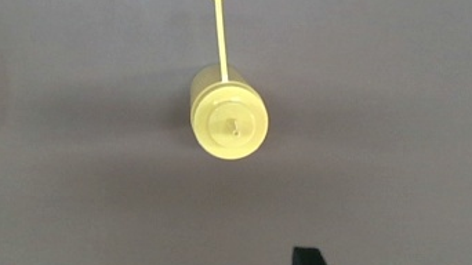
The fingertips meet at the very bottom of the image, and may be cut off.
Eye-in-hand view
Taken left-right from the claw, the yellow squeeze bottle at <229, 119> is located 0.057m right.
